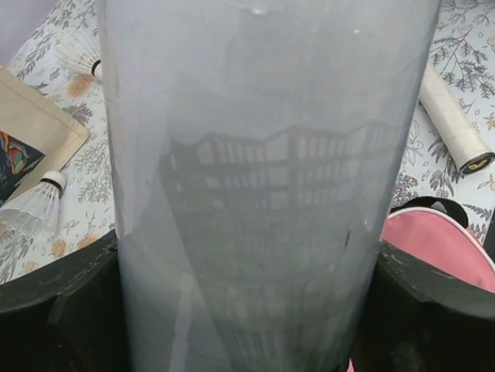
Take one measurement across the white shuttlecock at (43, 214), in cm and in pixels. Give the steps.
Actual size ~ 5.2 cm
Edges: (26, 191), (56, 230)
Size in pixels = sqrt((56 - 26)**2 + (230 - 191)**2) = 49 px
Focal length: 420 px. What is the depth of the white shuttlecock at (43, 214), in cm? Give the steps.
Depth = focal length * actual size / size in pixels = 420 * 5.2 / 49 = 44.6 cm
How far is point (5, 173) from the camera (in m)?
0.443
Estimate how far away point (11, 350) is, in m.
0.063
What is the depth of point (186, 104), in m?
0.064
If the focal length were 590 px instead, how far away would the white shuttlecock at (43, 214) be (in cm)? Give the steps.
Depth = focal length * actual size / size in pixels = 590 * 5.2 / 49 = 62.6 cm
